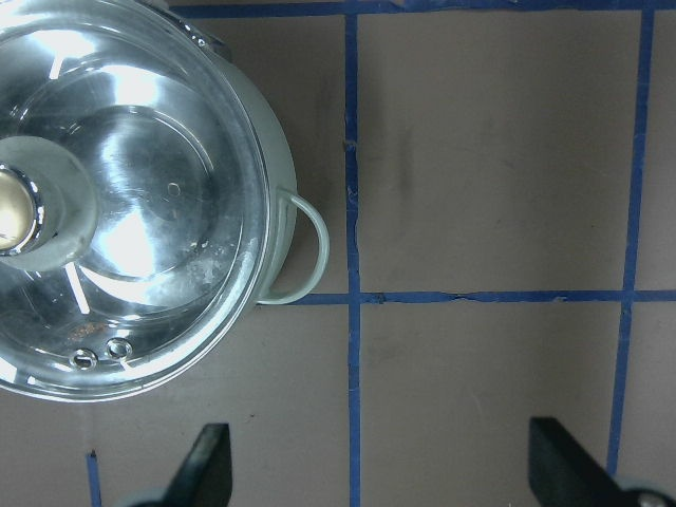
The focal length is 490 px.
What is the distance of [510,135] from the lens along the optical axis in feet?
1.321

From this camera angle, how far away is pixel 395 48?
1.285ft

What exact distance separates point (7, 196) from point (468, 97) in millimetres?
326

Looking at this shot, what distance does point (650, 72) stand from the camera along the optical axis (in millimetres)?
393

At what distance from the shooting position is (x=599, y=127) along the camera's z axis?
40.1 centimetres

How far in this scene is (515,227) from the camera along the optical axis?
415 mm

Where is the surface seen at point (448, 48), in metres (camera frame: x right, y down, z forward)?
(0.087, -0.166, 0.391)

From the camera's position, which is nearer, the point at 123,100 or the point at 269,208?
the point at 269,208

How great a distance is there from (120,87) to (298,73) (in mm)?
137

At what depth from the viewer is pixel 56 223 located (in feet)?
0.774

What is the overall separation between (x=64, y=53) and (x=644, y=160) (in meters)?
0.437

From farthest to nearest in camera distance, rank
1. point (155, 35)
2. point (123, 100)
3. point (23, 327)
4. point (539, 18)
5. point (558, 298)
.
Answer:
point (558, 298) > point (539, 18) > point (123, 100) > point (23, 327) > point (155, 35)

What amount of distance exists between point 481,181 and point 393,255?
3.76 inches

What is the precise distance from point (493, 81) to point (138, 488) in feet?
1.563

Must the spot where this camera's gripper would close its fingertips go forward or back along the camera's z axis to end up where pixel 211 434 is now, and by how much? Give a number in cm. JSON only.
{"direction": "back", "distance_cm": 2.4}

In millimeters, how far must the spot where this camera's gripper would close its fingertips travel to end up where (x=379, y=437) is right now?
309

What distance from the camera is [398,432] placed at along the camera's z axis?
0.447 meters

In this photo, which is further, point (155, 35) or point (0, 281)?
point (0, 281)

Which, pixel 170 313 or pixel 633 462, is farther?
pixel 633 462

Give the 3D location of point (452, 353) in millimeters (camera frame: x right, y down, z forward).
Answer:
(100, 87, 434)

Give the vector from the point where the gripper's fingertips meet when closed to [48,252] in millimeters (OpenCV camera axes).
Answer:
(-156, -59, 81)

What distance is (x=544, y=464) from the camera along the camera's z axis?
0.134m

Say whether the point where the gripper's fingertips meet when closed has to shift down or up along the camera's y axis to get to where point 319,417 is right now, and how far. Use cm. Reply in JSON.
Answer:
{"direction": "down", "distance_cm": 9.0}

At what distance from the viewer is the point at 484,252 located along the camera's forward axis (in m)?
0.419

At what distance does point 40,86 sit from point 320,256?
215mm

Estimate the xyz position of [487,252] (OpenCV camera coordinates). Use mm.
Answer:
(127, -2, 419)

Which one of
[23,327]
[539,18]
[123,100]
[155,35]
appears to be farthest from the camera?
[539,18]
